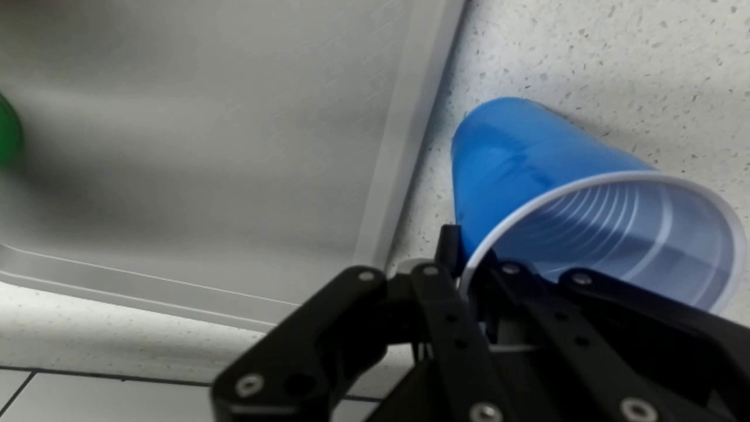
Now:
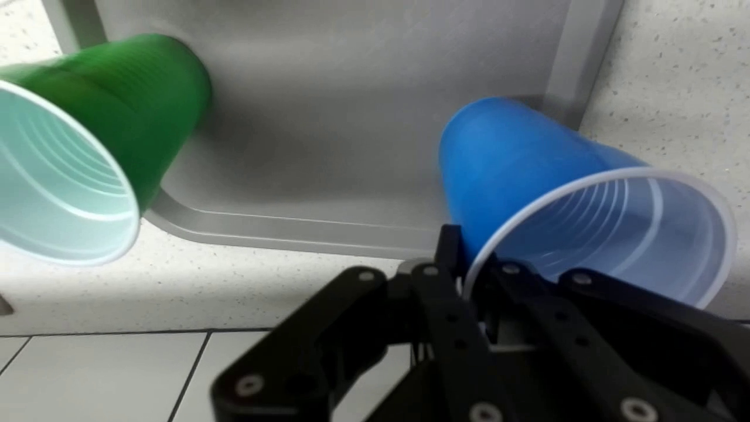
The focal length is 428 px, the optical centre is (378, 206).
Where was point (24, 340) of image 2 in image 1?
out of view
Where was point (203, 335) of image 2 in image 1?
[26, 374]
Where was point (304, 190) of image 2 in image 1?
[131, 244]
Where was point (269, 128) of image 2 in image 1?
[89, 178]
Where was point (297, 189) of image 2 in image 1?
[124, 242]
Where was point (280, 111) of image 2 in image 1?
[100, 164]
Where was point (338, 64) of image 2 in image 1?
[159, 129]
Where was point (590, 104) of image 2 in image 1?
[416, 204]
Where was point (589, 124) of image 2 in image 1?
[417, 222]
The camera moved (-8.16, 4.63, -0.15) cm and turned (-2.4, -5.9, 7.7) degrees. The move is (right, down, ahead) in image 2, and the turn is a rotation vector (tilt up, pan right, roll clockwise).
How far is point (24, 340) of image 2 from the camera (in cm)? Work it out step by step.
Same point in image 1: out of view, so can't triangulate
Estimated depth ≈ 45.3 cm
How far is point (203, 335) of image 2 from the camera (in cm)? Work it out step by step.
Same point in image 1: (26, 374)
Lens distortion: small
Corrected for the turn = (26, 374) rotated by (2.4, 5.9, -7.7) degrees = (121, 381)
Shift in x = 121 - 203 = -82 px
Pixels from centre = 121 - 378 = -257 px
Depth = (focal length * move right - pixels from centre * move ahead) / shift = (428 * (-8.16) - (-257) * (-0.15)) / (-82) = (-3492.48 - 38.55) / (-82) = -3531.03 / (-82) = 43.1 cm
